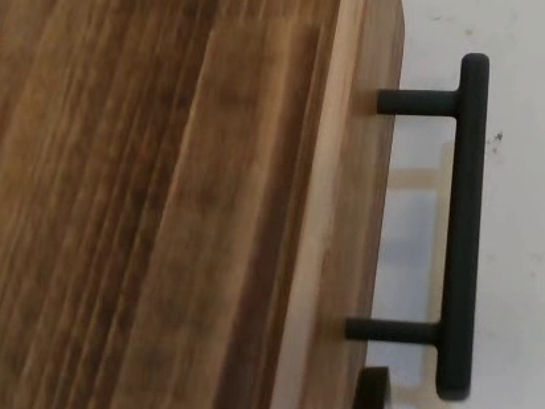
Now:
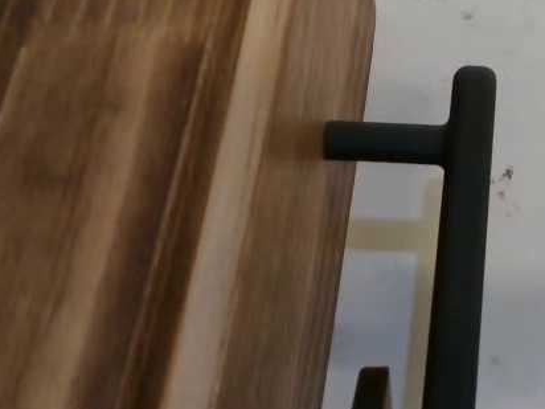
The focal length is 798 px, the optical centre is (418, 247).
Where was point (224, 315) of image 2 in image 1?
[335, 178]
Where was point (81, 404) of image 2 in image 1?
[267, 210]
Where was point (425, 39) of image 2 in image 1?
[438, 48]
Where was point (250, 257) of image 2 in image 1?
[346, 151]
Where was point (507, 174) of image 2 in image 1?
[498, 137]
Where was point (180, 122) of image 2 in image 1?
[308, 70]
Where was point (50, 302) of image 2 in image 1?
[245, 161]
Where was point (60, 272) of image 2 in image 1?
[248, 147]
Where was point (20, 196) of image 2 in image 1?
[220, 109]
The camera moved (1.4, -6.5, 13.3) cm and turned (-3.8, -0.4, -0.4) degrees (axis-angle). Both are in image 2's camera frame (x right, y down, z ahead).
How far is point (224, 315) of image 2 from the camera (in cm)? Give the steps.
In image 1: (335, 178)
Lens distortion: small
With the camera's turn undone = (335, 178) rotated by (3.8, 0.4, 0.4) degrees = (341, 124)
Disparity in y = 124 - 315 = -191 px
Pixels from centre = 124 - 247 = -123 px
Depth = (focal length × move down - pixels from centre × move ahead) / disparity = (798 × (-6.5) - (-123) × 13.3) / (-191) = (-5187 - (-1635.9)) / (-191) = -3551.1 / (-191) = 18.6 cm
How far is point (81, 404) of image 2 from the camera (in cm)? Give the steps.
In image 1: (267, 210)
Lens distortion: small
With the camera's turn undone = (267, 210) rotated by (3.8, 0.4, 0.4) degrees = (272, 156)
Disparity in y = 156 - 404 = -248 px
Pixels from centre = 156 - 247 = -91 px
Depth = (focal length × move down - pixels from centre × move ahead) / disparity = (798 × (-6.5) - (-91) × 13.3) / (-248) = (-5187 - (-1210.3)) / (-248) = -3976.7 / (-248) = 16.0 cm
